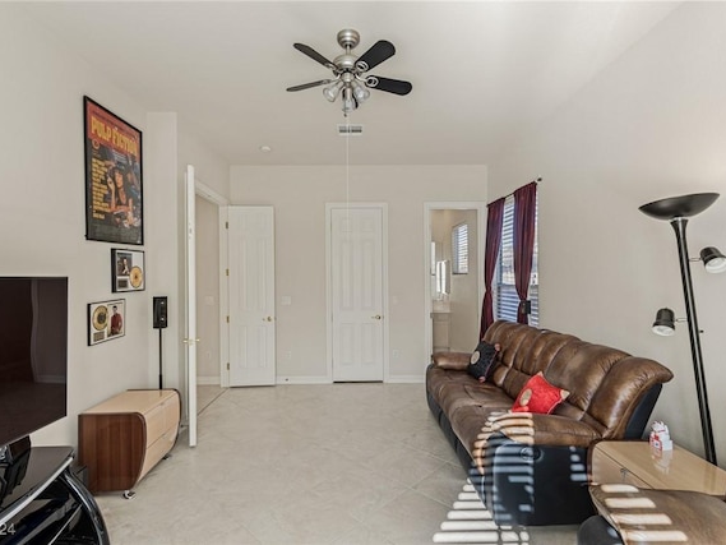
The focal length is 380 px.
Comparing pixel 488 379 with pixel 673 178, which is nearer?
pixel 673 178

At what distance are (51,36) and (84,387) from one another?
2.29 meters

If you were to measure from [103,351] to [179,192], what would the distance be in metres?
1.56

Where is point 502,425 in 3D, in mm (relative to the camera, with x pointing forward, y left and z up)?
(2238, -807, -893)

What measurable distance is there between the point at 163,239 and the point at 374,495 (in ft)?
9.12

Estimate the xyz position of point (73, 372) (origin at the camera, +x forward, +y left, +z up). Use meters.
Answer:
(2.51, 1.96, -0.67)

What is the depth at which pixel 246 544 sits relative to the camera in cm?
210

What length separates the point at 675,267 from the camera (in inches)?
92.0

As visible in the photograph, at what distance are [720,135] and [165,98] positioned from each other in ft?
12.5

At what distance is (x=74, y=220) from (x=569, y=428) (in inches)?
133

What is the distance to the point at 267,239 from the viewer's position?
517 centimetres

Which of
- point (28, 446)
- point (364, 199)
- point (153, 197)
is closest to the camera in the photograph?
point (28, 446)

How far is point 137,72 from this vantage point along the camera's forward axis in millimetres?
2772

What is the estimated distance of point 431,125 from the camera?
12.8 ft

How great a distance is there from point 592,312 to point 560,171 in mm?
1314

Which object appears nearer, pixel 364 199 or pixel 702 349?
pixel 702 349

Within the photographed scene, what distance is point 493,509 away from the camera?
7.21 ft

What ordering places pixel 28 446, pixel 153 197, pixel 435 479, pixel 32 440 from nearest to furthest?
pixel 28 446 < pixel 32 440 < pixel 435 479 < pixel 153 197

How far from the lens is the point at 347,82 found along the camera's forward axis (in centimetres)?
236

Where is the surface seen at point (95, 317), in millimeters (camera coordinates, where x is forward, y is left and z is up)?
(2699, 1947, -325)

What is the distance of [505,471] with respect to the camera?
212 cm

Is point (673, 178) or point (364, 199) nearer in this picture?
point (673, 178)

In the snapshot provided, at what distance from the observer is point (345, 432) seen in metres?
3.64
